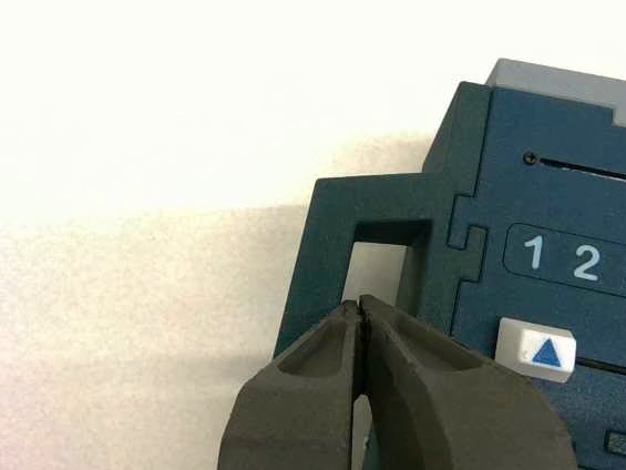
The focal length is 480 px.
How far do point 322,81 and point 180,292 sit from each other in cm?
12.3

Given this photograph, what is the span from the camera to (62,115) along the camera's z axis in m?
0.24

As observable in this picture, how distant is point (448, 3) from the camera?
0.795 ft

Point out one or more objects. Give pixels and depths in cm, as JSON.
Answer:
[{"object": "handle", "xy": [379, 228], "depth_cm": 14.4}]

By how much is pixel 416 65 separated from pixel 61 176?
182 mm

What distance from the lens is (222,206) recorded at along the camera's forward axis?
22.7 centimetres

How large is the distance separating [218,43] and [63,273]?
13.5 centimetres

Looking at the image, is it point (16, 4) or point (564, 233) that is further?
point (16, 4)

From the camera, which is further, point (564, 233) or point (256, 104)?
point (256, 104)

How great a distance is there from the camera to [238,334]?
216 mm

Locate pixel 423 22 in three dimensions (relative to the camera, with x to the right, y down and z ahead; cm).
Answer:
(5.6, -10.8, 24.1)

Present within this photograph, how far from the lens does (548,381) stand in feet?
0.42

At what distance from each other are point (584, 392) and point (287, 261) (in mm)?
131

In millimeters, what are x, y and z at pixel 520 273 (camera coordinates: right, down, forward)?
(59, 11, 134)

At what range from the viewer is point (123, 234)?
0.746ft

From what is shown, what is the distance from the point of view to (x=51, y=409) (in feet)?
0.70

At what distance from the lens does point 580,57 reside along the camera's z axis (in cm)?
23.3

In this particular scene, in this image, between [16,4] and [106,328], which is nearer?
[106,328]
